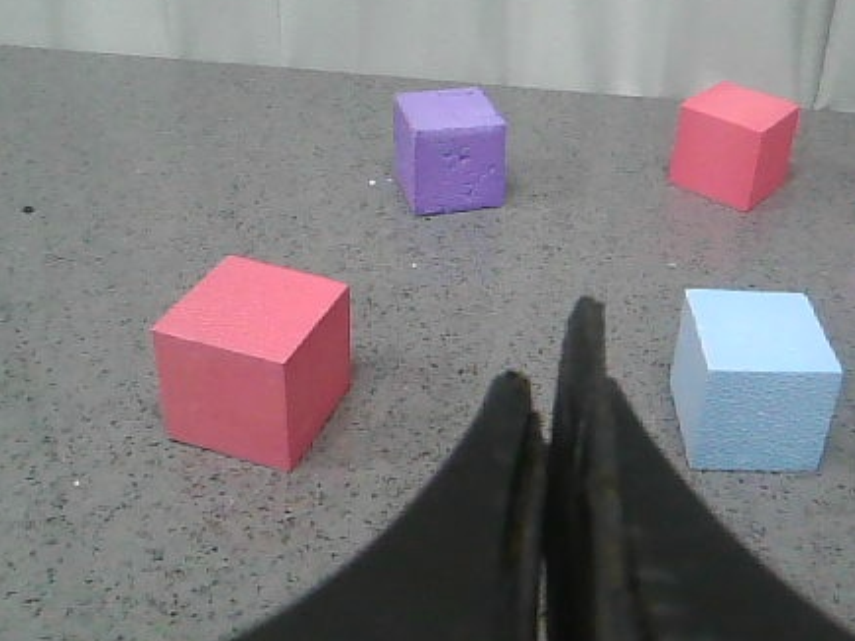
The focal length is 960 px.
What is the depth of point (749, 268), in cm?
59.0
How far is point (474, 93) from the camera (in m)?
0.635
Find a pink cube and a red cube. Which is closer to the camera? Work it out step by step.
Pink cube: at (252, 352), depth ≈ 39.2 cm
Red cube: at (736, 132), depth ≈ 62.9 cm
Depths: 39.2 < 62.9
Closer to the camera: pink cube
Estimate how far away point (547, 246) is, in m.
0.594
